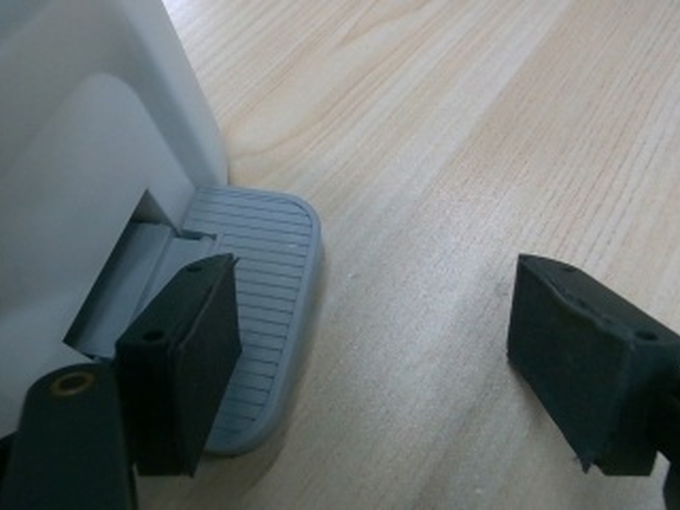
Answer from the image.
Query: Find a ribbed grey pedal and give the pixel.
Result: x=260, y=277
Query: Depth ordering question: the spot at x=400, y=375 in front of the spot at x=215, y=328 relative to the camera? Yes or no?
Result: No.
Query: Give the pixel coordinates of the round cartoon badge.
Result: Not visible.
